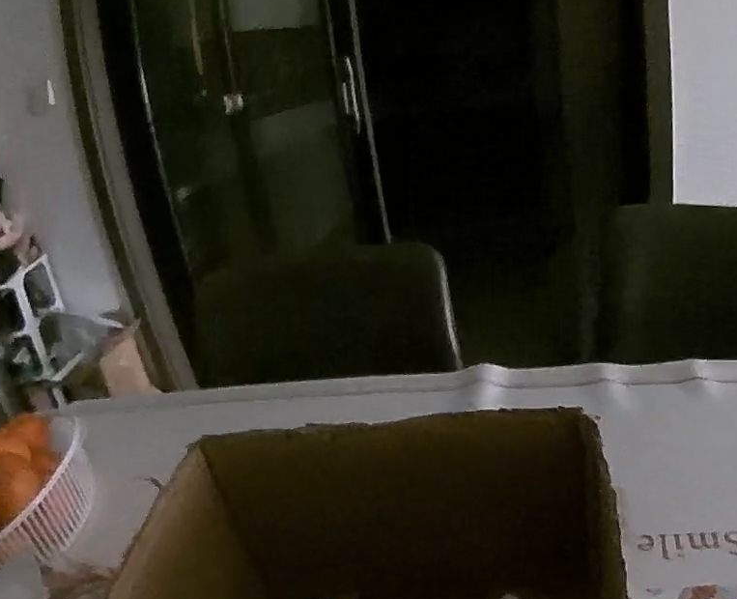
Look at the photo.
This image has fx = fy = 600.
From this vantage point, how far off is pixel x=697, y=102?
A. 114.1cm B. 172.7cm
A

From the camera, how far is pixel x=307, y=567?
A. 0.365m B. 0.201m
A

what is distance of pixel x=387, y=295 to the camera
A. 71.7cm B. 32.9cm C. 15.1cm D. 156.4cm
A

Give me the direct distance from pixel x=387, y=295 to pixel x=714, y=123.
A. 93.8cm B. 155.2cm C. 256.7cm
A

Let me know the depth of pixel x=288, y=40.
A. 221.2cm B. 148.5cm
B

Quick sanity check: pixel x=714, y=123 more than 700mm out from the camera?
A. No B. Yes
B

